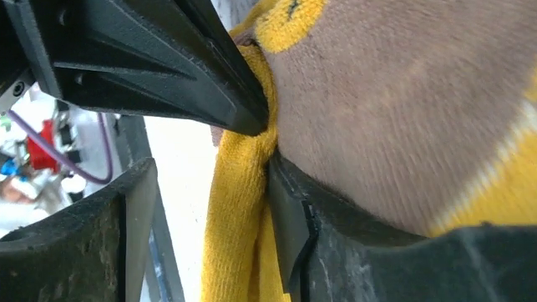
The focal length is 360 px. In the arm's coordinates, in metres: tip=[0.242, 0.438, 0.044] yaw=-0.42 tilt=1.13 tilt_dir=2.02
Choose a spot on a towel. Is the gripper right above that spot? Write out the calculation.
Towel: pixel (408, 42)
Going straight down, the gripper lands at: (219, 162)
Gap right in the image ≈ 0.070 m
Gap up in the image ≈ 0.051 m
Image right, in the arm's axes = (cos(yaw), sin(yaw)) = (cos(-0.42), sin(-0.42)) = (0.913, -0.408)
Image up, in the arm's axes = (-sin(yaw), cos(yaw)) = (0.408, 0.913)
Move = gap right × image right + gap up × image up = 0.070 × (0.913, -0.408) + 0.051 × (0.408, 0.913) = (0.085, 0.018) m
Target = tip + move = (0.242, 0.438) + (0.085, 0.018) = (0.327, 0.456) m
Distance to move = √(0.085² + 0.018²) = 0.087 m
Lined up (within 0.02 m)? 0.087 ≥ 0.02, so no
